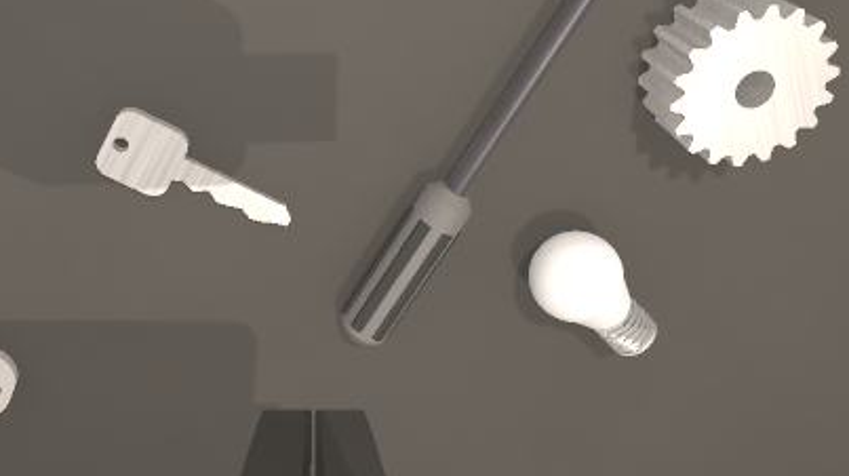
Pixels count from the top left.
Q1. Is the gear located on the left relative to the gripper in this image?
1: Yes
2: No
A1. 2: No

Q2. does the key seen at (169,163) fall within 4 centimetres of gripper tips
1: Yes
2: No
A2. 2: No

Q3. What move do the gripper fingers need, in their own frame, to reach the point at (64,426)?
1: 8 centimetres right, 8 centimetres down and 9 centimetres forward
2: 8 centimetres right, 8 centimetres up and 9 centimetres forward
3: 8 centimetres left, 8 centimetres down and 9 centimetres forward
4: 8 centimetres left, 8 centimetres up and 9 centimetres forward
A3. 3: 8 centimetres left, 8 centimetres down and 9 centimetres forward

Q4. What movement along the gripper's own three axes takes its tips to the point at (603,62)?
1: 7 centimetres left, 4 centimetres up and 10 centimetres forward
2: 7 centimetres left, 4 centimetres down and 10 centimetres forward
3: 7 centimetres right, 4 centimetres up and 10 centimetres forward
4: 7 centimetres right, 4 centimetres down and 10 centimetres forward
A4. 3: 7 centimetres right, 4 centimetres up and 10 centimetres forward

